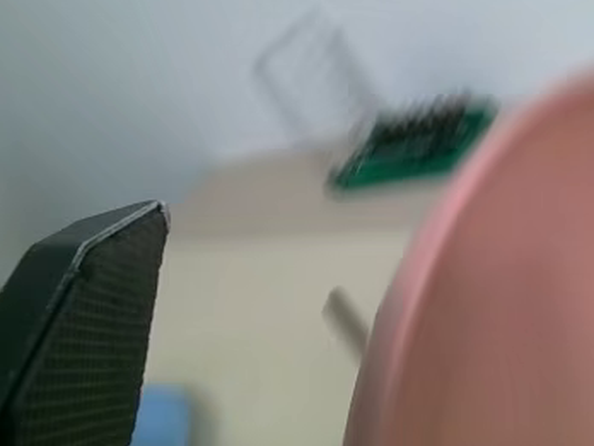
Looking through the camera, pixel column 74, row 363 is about 3 inches away.
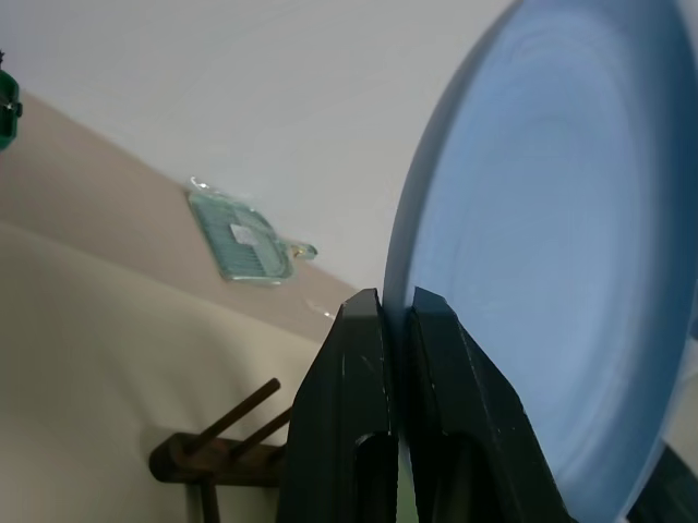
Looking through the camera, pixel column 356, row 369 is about 3 inches away.
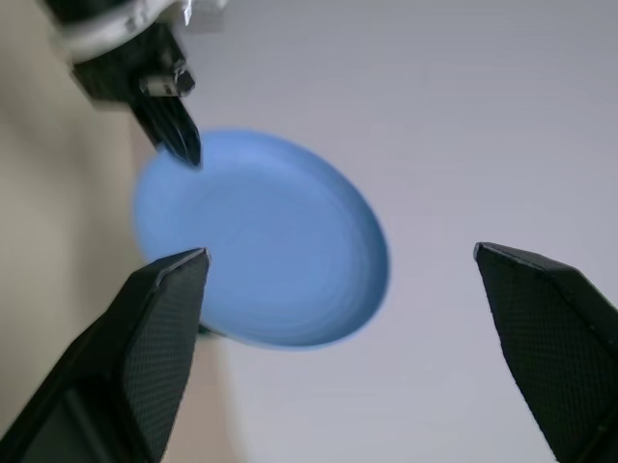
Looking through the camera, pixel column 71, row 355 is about 2 inches away.
